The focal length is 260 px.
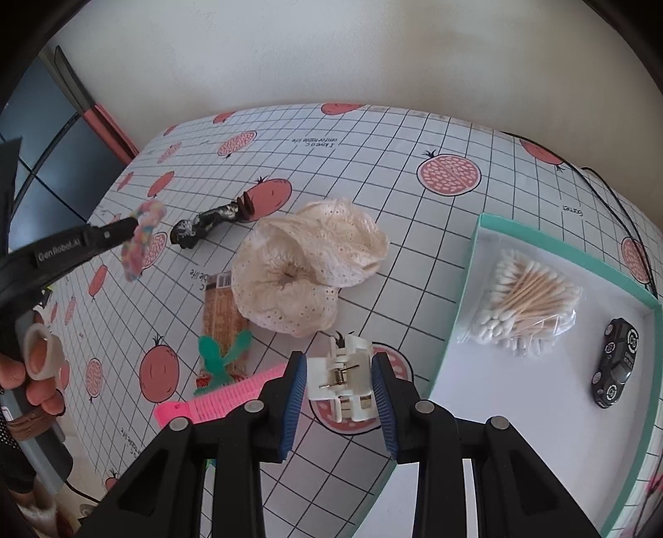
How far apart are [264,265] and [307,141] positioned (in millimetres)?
217

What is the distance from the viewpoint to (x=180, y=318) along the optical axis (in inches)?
8.75

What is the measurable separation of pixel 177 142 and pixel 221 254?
0.453m

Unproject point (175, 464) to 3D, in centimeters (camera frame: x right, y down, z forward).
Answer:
(-4.4, 4.7, 4.7)

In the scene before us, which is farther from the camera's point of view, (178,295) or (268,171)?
(268,171)

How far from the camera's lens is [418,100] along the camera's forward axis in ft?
1.011

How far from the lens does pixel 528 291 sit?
0.130 metres

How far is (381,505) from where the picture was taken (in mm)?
123

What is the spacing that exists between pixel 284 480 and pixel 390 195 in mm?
254

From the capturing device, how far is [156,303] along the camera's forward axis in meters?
0.240

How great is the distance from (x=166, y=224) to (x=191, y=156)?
0.177 meters

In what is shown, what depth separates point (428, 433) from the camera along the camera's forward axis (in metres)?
0.065

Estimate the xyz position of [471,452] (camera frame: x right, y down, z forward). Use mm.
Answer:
(43, 51, 61)

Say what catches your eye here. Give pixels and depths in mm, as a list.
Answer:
- teal tray (539, 393): 125 mm

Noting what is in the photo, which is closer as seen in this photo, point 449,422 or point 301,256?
point 449,422

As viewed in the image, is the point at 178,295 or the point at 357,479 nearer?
the point at 357,479

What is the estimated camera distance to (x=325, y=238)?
160 mm

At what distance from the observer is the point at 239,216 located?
9.13 inches
